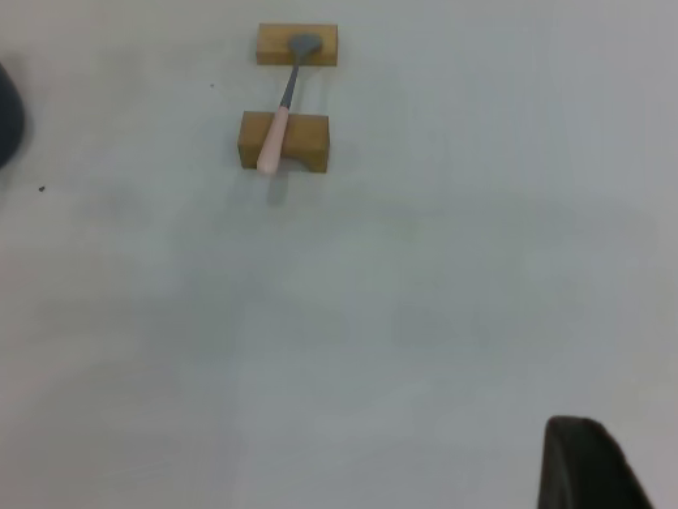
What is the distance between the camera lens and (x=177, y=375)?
517 mm

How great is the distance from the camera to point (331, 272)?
55.6cm

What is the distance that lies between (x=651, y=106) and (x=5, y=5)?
0.539 m

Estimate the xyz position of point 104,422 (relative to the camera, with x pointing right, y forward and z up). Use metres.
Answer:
(-0.147, 0.502, -0.106)

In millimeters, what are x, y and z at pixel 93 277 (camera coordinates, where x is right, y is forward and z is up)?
(-171, 553, -16)

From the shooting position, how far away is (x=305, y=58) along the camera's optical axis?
648 mm

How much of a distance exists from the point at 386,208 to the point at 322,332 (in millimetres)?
110

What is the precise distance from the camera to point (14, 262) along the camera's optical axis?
0.558 metres

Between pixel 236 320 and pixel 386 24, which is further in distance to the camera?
pixel 386 24

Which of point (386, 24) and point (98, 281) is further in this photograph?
point (386, 24)

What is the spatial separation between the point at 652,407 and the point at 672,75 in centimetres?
28.7

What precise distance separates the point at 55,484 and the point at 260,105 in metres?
0.317

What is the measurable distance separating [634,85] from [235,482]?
1.424 ft

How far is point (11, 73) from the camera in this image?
0.643 metres

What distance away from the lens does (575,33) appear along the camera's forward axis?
667 millimetres

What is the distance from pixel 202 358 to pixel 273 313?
2.18 inches

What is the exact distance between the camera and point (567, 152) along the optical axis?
0.607 m

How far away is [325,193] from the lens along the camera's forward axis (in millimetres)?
588

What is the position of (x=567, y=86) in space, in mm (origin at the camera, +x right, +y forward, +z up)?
(183, 639, 134)

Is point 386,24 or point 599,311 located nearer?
point 599,311

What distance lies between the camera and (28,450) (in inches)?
19.40
